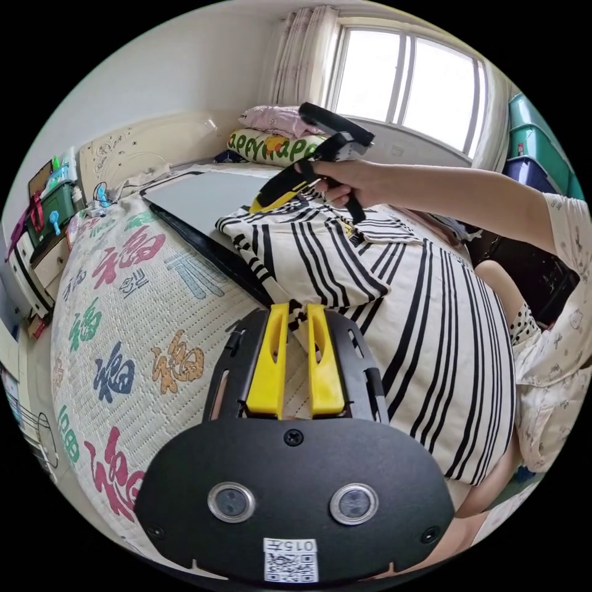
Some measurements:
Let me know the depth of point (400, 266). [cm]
About 32 centimetres.
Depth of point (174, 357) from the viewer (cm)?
About 17 centimetres.
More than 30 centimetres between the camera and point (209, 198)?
Yes.
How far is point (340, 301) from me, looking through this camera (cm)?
About 23 centimetres.
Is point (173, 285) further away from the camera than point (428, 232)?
No.
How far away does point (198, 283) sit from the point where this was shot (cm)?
About 25 centimetres.
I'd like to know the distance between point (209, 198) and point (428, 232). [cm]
About 88 centimetres.
